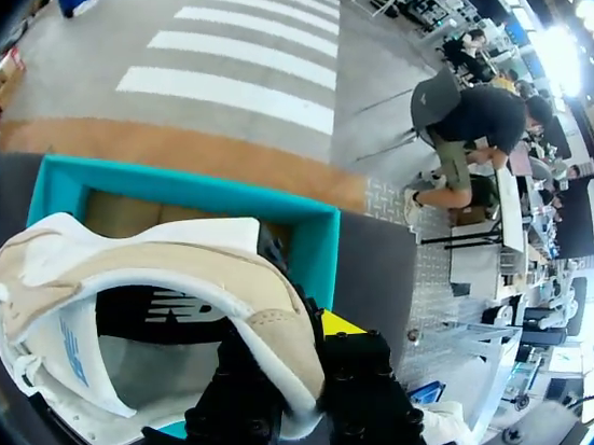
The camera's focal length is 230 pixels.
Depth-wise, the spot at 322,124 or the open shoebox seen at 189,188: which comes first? the open shoebox seen at 189,188
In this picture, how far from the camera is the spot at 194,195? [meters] around 0.246 m
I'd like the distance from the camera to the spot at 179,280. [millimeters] around 66 mm
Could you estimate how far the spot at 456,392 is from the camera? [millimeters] around 1656 mm
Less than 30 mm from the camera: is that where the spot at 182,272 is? no
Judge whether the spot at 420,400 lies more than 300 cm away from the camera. no
